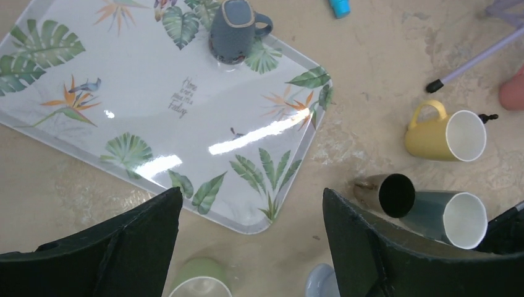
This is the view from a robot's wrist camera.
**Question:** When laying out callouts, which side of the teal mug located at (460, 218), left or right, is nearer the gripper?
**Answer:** left

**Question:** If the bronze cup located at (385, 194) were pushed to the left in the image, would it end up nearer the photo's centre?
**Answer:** yes

